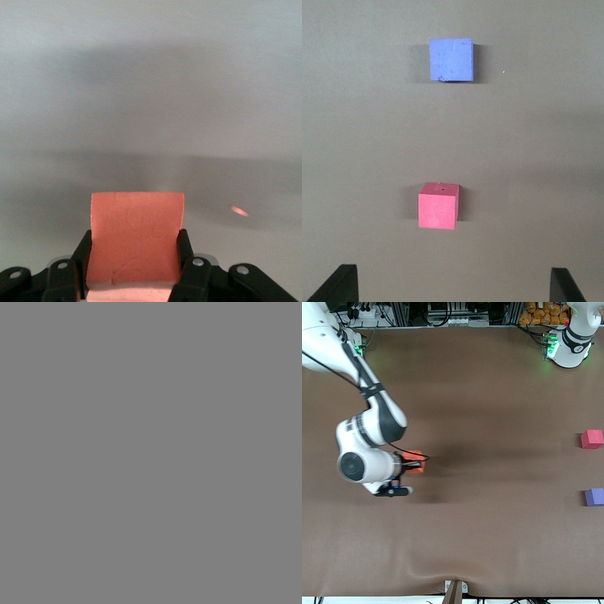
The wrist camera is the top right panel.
Can you estimate how wide the purple-blue cube seen at (451, 59) actually is, in centimeters? It measures about 6.4 cm.
Jaw opening for the red-pink cube seen at (438, 207), in centimeters? Somewhere near 6.6 cm.
Guess how far the red-pink cube seen at (438, 207) is from the lens. I need it in centimeters. Close to 53.1 cm.
